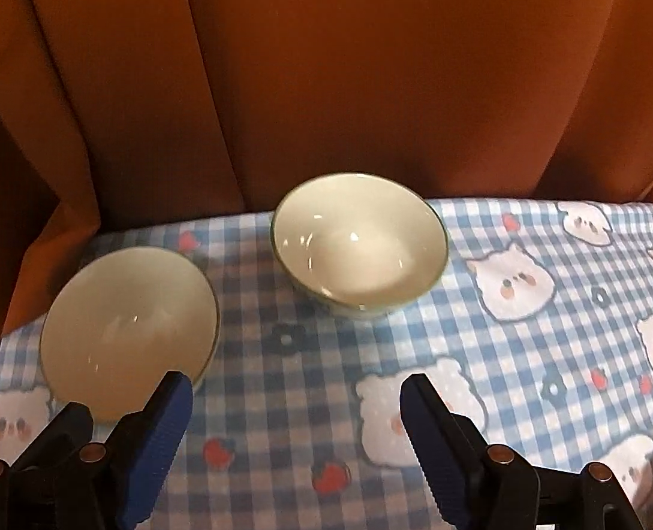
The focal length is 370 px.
Q: I'm checking: pixel column 402, row 315 further than 200 mm from the camera?
a. Yes
b. No
A: a. Yes
Q: What depth does the camera see pixel column 129, row 2 at?
a. 147 mm
b. 70 mm
A: a. 147 mm
Q: Give me the depth of pixel column 262, row 60.
a. 24 mm
b. 105 mm
c. 221 mm
d. 50 mm
A: c. 221 mm
Q: Quick one: depth of pixel column 511, row 3?
a. 198 mm
b. 283 mm
c. 139 mm
d. 405 mm
A: a. 198 mm
Q: Figure out the depth difference between pixel column 67, row 234 and the closer pixel column 355, row 521
a. 15 mm
b. 8 mm
c. 51 mm
d. 27 mm
A: c. 51 mm
Q: So how far away from us is pixel column 565, row 264 in this picture?
a. 342 mm
b. 181 mm
c. 1223 mm
d. 647 mm
A: a. 342 mm
